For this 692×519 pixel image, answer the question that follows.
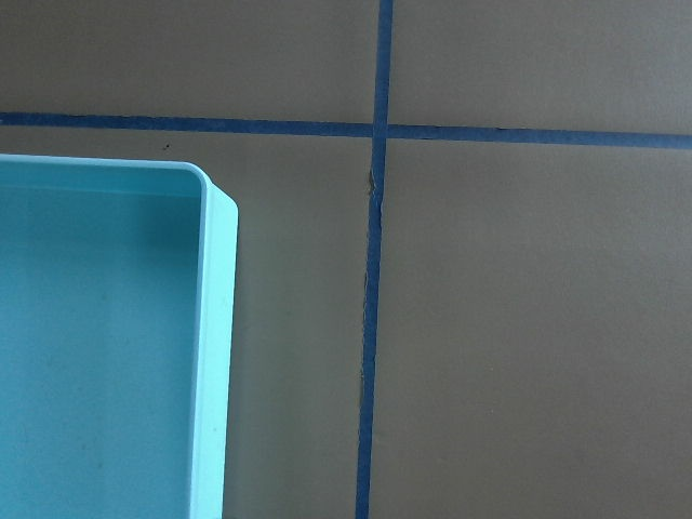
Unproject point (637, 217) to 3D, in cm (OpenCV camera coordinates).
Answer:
(21.6, -3.0, 37.1)

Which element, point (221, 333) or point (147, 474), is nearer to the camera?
point (221, 333)

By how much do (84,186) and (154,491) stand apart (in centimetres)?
23.8

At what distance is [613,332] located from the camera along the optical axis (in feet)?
1.227

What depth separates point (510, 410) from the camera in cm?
37.8

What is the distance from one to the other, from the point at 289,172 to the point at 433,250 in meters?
0.124

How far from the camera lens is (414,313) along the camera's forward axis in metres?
0.379

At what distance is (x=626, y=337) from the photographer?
14.72 inches

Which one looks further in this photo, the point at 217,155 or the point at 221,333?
the point at 217,155

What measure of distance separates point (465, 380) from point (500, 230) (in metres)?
0.116

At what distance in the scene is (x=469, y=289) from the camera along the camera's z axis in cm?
37.7

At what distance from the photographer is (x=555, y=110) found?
0.372 m

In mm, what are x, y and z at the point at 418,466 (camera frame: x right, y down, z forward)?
(55, 159, 381)

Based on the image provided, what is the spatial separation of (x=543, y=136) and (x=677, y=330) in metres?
0.176

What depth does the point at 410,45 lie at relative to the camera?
14.74 inches

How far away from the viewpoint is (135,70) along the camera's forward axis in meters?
0.381

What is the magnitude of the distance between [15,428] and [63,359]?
2.64 inches

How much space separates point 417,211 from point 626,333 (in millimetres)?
181

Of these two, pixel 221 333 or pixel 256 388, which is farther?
pixel 256 388

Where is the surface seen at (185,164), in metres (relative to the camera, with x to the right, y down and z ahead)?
(-0.089, -0.051, 0.275)

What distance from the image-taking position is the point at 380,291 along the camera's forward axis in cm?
37.9
